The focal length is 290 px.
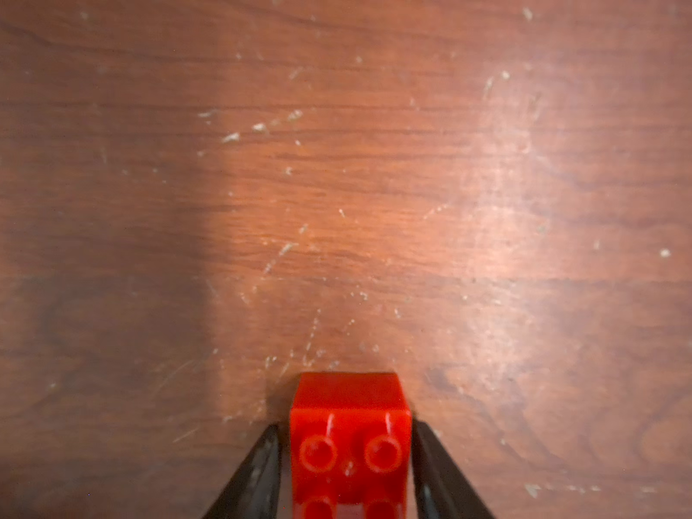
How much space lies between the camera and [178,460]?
10.2cm

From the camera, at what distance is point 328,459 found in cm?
7.2

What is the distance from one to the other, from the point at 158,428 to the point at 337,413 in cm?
7.0

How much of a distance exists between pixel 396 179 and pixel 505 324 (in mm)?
56

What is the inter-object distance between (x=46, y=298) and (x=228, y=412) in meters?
0.07

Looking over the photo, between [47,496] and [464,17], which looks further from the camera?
[47,496]

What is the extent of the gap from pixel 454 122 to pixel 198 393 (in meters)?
0.12

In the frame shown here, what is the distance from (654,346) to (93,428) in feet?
0.63

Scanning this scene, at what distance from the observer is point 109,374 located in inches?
3.87

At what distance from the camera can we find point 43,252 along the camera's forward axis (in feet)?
0.30

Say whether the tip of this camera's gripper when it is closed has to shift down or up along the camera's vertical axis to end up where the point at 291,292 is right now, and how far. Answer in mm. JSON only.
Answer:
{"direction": "up", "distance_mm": 42}

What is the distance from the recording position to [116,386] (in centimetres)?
9.9

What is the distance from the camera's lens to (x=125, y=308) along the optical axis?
9.5 cm

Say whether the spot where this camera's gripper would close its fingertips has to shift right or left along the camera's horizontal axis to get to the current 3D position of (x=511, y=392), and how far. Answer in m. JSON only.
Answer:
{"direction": "right", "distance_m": 0.054}

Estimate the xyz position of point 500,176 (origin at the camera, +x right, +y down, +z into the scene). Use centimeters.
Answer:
(4.6, -2.3, 8.7)

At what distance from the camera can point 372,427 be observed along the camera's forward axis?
0.07 m

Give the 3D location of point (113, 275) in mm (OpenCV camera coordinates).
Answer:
(-74, 5, 93)

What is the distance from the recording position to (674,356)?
0.09 metres

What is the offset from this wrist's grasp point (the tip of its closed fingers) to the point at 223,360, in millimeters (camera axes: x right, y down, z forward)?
(-42, -21, 2)

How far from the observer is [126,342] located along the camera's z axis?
3.80 inches

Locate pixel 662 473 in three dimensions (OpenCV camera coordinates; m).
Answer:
(0.112, 0.071, 0.099)

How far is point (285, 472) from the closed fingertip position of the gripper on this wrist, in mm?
28

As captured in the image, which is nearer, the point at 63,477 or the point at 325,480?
the point at 325,480

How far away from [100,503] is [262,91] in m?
0.15
